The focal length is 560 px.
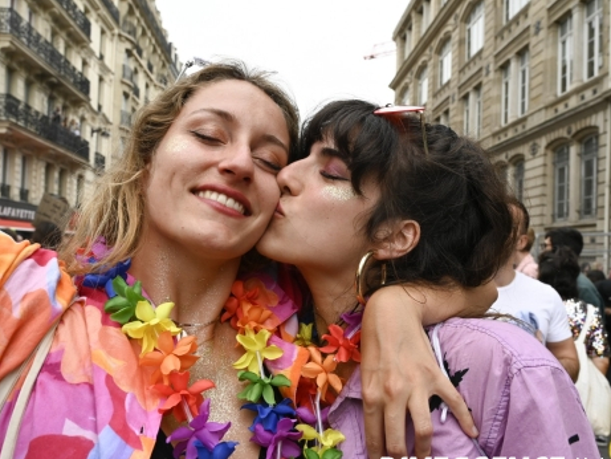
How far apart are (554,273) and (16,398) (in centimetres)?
437

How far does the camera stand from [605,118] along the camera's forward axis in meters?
16.5

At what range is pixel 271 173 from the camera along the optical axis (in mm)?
1981

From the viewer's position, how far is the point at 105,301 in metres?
1.72

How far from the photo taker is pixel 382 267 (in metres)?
1.83

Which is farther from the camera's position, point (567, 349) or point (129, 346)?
point (567, 349)

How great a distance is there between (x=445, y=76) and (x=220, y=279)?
103 ft

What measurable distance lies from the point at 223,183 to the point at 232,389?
669mm

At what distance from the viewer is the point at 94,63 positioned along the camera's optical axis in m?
32.0

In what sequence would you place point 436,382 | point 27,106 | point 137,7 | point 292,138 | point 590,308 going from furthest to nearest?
point 137,7
point 27,106
point 590,308
point 292,138
point 436,382

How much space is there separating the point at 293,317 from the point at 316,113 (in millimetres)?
761

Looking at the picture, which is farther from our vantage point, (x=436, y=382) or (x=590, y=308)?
(x=590, y=308)

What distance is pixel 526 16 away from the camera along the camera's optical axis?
68.2 ft

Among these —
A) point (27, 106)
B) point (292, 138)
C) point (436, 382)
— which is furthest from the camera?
point (27, 106)

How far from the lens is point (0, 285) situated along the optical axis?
141cm

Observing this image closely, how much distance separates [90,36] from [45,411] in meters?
33.1

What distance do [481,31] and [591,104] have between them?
390 inches

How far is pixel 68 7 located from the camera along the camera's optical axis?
26.5 metres

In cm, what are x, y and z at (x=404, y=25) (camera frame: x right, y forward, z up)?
(740, 4127, 1512)

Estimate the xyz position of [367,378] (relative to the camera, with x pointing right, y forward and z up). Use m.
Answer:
(0.17, 1.53, -0.41)

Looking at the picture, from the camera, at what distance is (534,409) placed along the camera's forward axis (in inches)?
55.0

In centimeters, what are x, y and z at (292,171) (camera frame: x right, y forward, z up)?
(-5, 195, 20)

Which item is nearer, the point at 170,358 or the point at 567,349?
the point at 170,358
